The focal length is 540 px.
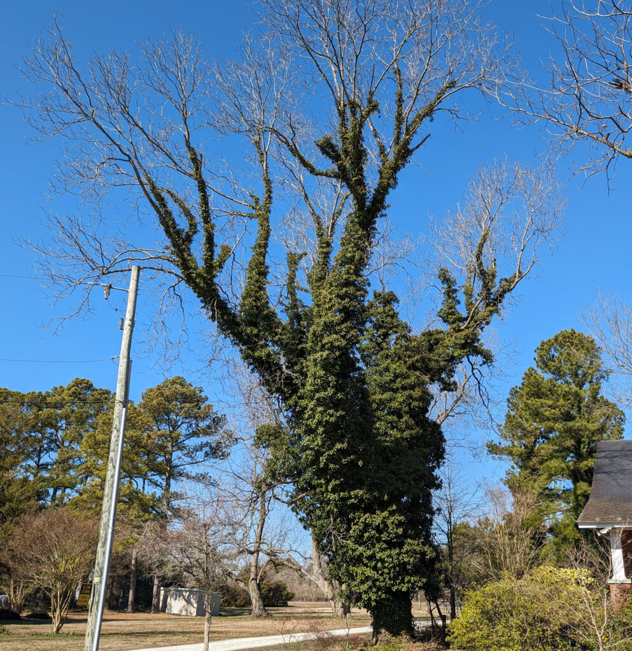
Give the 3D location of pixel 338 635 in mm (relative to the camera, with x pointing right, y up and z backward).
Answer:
(621, -8647, -15148)

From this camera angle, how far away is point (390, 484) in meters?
13.5

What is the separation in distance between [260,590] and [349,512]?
2641cm

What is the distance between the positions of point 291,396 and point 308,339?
5.67 feet

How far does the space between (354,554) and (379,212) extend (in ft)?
29.1

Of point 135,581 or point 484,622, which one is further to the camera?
point 135,581

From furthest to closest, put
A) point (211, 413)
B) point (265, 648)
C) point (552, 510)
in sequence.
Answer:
1. point (211, 413)
2. point (552, 510)
3. point (265, 648)

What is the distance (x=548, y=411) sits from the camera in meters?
27.7

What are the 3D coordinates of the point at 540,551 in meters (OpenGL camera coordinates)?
(9.98, -10.07, -24.20)

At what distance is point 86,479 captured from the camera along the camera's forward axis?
37.8 meters

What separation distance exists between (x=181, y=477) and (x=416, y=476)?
26.3 meters

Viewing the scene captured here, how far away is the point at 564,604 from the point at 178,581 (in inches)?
1058

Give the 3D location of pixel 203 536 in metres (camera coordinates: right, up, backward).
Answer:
(-3.16, -5.93, -15.27)

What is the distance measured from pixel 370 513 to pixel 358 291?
18.2 feet

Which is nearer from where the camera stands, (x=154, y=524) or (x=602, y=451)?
(x=602, y=451)

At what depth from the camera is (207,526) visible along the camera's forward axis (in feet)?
49.9

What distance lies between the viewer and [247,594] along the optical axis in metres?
45.0

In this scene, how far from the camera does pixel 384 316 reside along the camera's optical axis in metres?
17.7

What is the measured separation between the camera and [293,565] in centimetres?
2023

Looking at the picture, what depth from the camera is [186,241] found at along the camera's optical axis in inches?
500

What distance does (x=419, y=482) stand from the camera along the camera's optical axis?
14.8m

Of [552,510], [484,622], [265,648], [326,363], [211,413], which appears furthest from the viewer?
[211,413]

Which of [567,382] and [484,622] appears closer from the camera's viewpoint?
[484,622]
